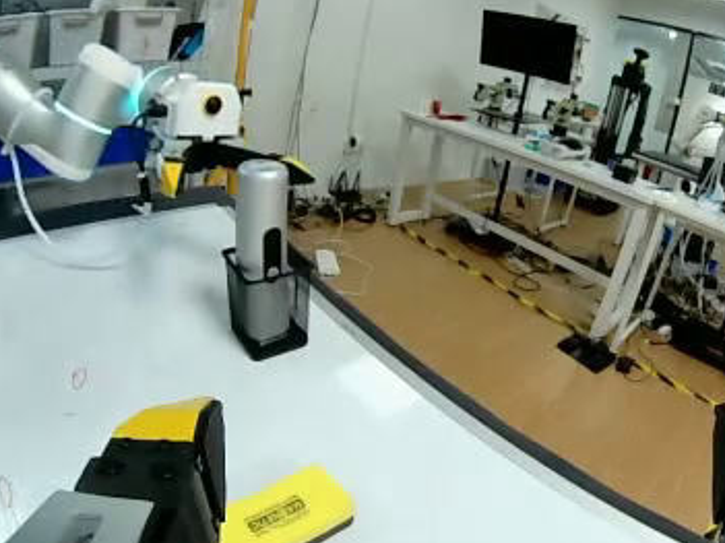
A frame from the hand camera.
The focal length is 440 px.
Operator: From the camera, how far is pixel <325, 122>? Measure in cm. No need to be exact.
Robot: 284 centimeters from the camera.
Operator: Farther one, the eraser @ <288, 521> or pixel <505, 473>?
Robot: Pixel <505, 473> sits farther back.
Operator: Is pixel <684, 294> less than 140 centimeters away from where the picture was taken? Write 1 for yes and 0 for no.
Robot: 0
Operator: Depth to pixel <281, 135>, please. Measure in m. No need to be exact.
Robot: It's roughly 2.70 meters from the lens.
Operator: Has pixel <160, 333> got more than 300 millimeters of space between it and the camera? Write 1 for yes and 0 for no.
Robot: 1
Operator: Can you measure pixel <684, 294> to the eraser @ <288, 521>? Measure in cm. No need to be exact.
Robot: Around 280 centimeters.
